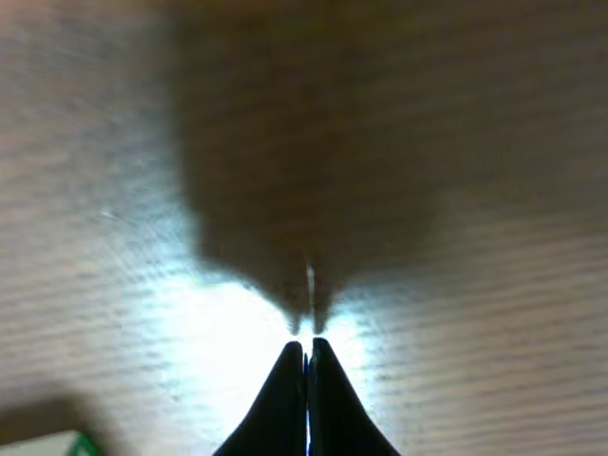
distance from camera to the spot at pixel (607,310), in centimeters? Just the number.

10.2

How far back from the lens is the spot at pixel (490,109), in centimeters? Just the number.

8.1

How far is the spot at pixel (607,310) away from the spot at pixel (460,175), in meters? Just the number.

0.055

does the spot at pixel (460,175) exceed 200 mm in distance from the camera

No

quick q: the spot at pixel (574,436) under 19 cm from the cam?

Yes

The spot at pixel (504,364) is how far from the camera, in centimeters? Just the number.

10.9

